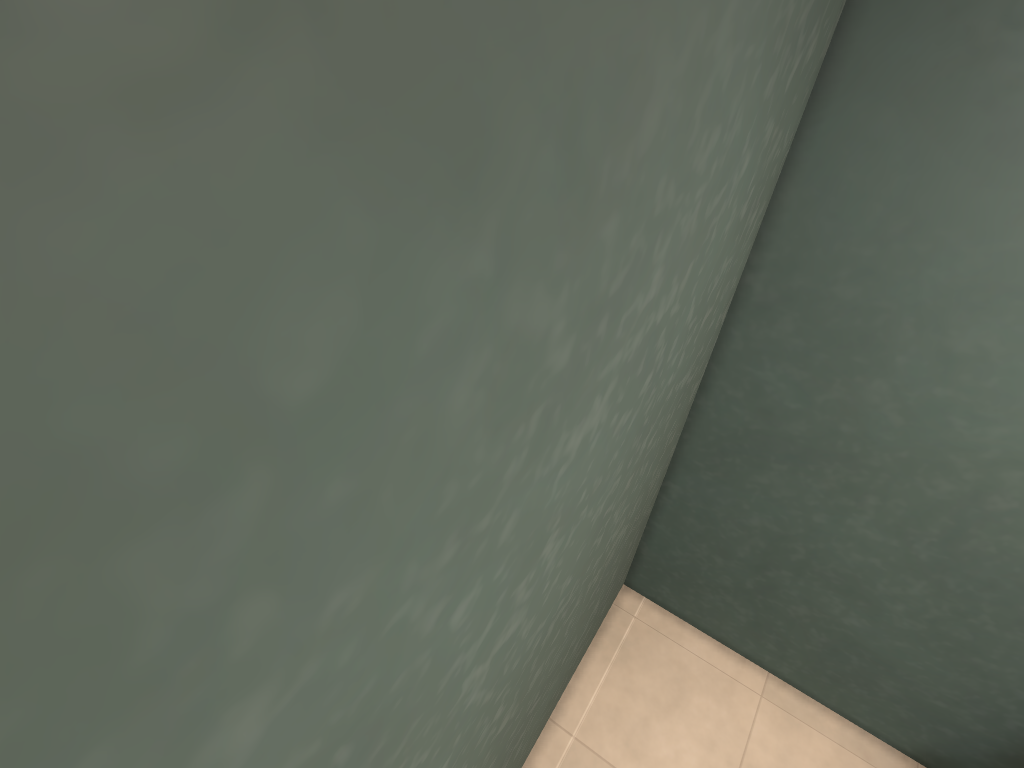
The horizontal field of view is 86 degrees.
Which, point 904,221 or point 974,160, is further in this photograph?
point 904,221

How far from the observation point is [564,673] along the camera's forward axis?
1.673 metres

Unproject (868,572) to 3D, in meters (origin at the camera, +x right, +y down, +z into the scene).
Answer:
(0.993, 0.525, 1.517)

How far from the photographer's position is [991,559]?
1.291 m

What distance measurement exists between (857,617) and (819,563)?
221 millimetres

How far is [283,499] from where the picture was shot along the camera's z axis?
8.89 inches

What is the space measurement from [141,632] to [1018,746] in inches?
90.48

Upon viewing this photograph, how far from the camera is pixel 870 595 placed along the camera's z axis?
61.38 inches

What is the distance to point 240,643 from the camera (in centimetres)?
24.2

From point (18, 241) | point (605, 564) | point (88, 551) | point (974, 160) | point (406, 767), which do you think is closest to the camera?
point (18, 241)

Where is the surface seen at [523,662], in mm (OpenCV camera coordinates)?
(20, 472, 924)

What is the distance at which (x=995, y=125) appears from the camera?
34.47 inches

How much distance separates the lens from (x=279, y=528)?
0.231 meters

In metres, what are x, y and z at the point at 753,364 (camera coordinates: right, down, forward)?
(0.602, -0.049, 1.359)

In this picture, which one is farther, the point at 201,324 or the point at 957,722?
the point at 957,722

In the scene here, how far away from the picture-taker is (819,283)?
3.815ft

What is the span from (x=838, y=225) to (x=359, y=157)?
3.811ft

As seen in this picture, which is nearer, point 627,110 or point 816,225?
point 627,110

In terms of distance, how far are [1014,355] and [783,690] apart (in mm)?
1517

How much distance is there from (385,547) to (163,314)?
20.7 cm

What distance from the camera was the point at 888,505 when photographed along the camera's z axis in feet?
4.480

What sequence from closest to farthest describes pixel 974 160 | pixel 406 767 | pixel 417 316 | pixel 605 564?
pixel 417 316 → pixel 406 767 → pixel 974 160 → pixel 605 564

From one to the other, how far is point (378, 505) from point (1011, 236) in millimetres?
1181
